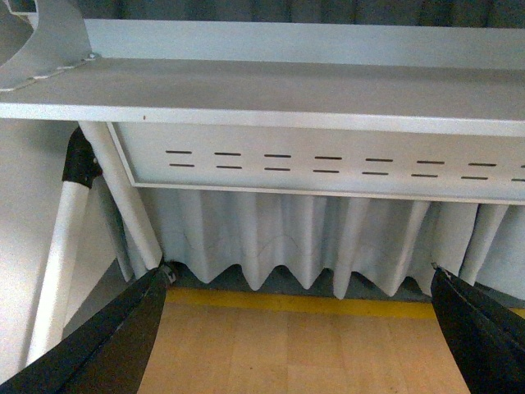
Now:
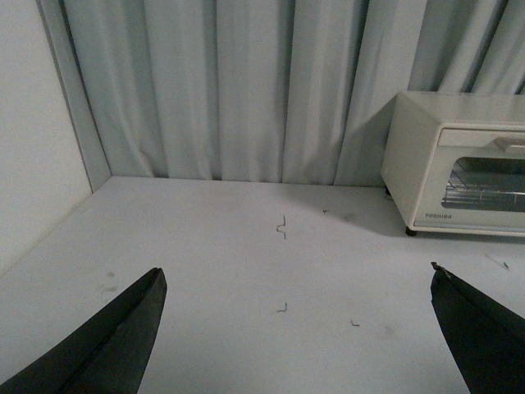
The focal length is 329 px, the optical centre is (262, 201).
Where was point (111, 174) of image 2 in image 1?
hidden
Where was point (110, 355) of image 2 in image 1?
on the gripper
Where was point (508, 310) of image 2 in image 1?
on the gripper
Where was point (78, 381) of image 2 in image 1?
on the gripper
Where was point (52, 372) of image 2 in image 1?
on the gripper
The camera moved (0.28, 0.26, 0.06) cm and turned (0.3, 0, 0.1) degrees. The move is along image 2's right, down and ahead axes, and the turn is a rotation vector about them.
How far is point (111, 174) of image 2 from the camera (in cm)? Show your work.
In image 1: hidden, so can't triangulate
Depth: about 71.0 cm
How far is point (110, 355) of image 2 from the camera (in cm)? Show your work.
In image 1: it moves with the camera, so can't triangulate
Depth: about 7.1 cm
